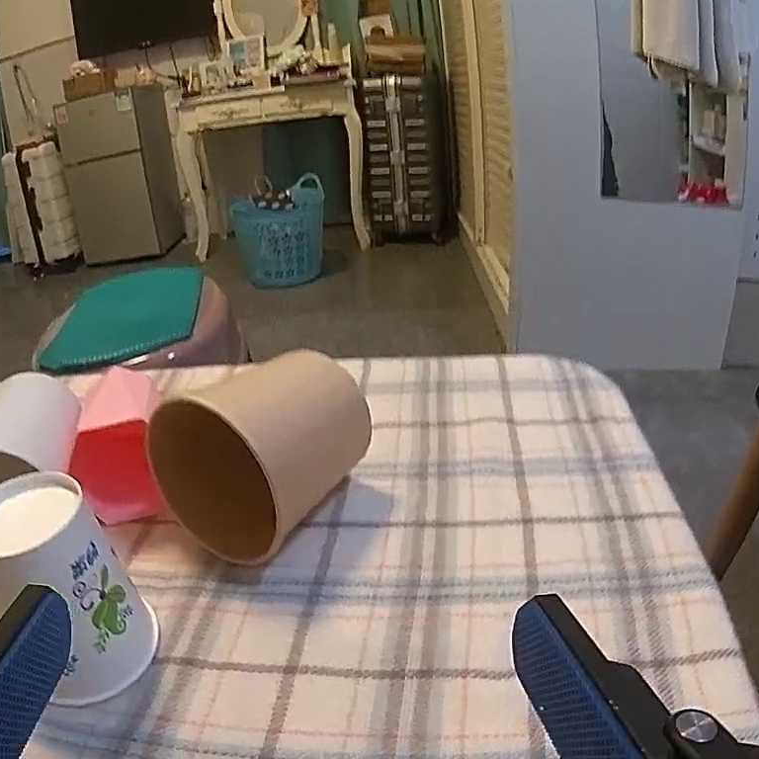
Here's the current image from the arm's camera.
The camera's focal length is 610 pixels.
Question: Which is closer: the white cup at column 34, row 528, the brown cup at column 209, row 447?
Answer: white cup

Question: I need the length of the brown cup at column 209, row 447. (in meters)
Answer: 0.114

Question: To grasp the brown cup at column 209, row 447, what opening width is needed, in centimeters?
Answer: 7.7

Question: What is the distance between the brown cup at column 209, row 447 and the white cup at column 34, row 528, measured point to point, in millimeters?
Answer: 131

